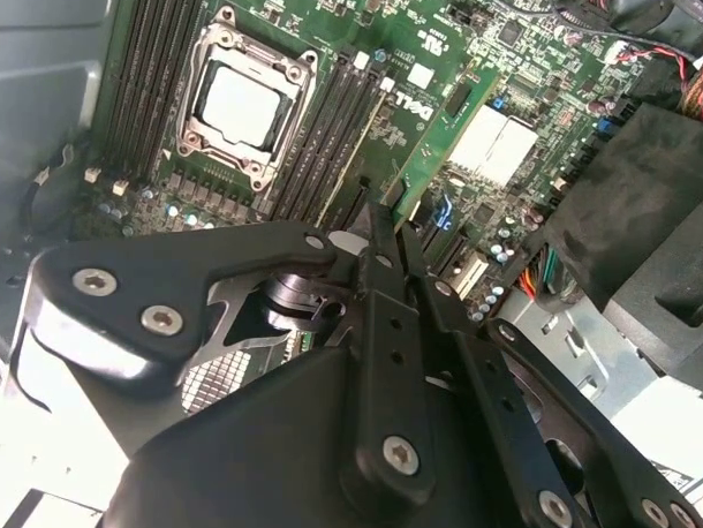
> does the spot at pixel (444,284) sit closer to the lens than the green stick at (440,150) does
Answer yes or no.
yes
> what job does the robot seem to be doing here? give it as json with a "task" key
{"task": "handling a memory module inside a computer"}
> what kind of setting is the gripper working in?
inside an open computer case
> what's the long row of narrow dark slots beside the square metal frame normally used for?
holding memory modules
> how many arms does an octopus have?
eight
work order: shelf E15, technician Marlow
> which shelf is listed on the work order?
shelf E15
